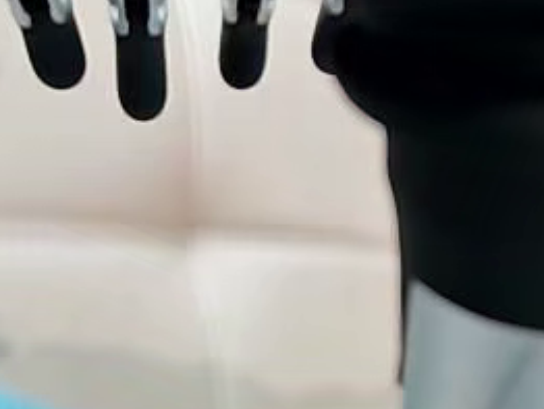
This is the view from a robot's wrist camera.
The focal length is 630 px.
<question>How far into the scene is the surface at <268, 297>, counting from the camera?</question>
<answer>about 0.350 m</answer>
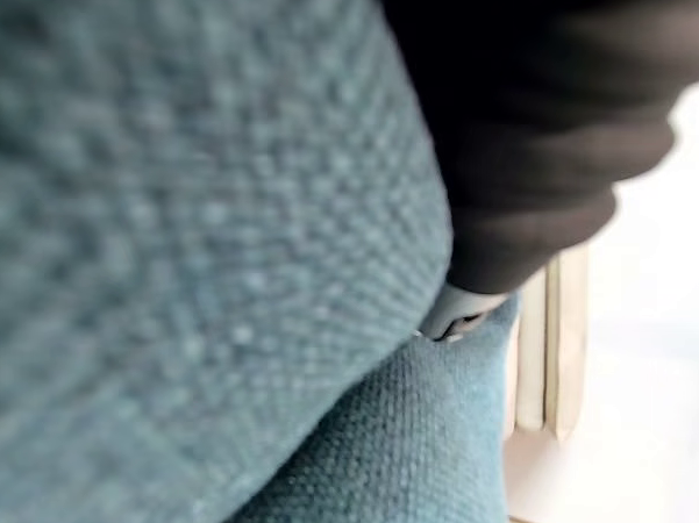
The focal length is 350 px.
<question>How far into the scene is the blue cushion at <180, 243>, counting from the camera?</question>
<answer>about 0.066 m</answer>
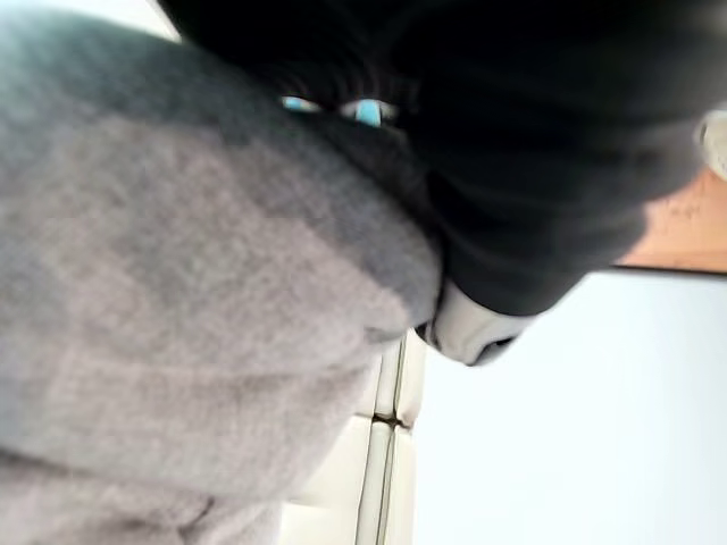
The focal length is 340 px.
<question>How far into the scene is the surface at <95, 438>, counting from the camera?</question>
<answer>about 0.065 m</answer>
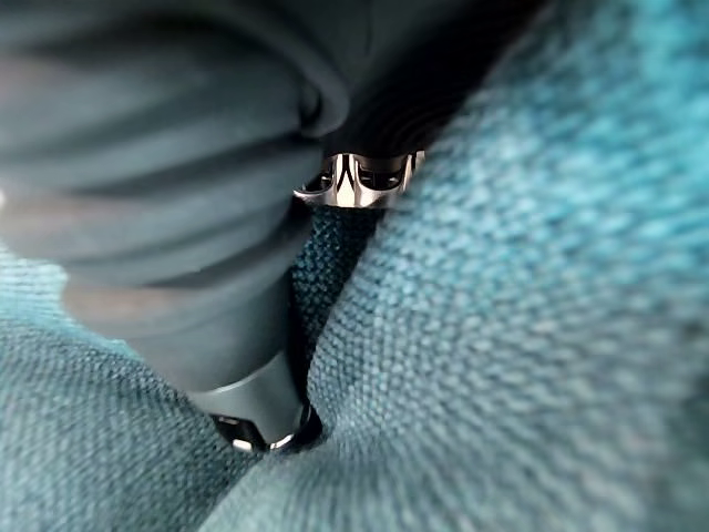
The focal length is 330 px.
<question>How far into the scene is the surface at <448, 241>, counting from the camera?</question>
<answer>about 0.050 m</answer>
